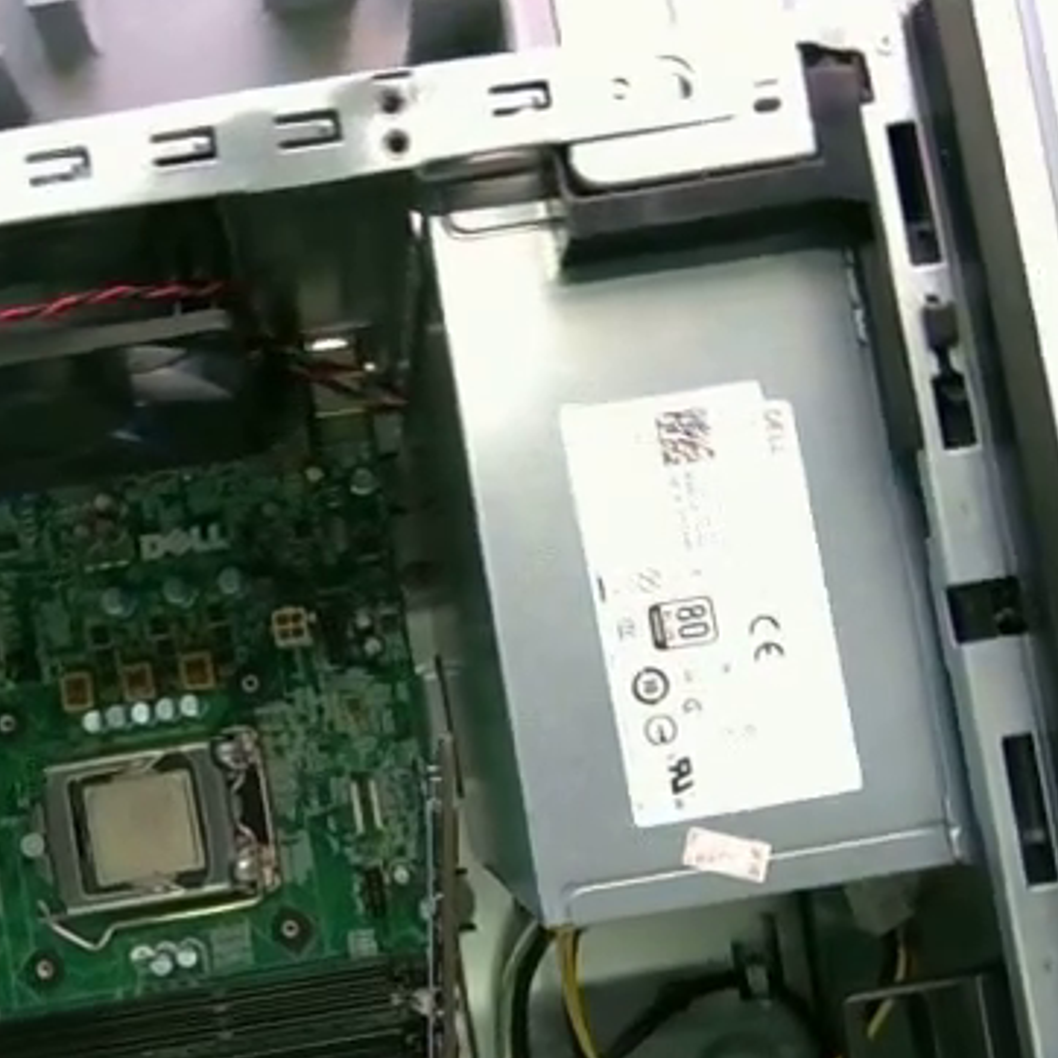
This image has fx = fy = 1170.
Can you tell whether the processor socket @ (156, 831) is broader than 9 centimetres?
No
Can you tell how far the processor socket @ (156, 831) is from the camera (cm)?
Around 34.4 centimetres
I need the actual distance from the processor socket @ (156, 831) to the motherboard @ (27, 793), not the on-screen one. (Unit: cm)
Around 4.2 centimetres
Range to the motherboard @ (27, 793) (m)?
Around 0.349 metres
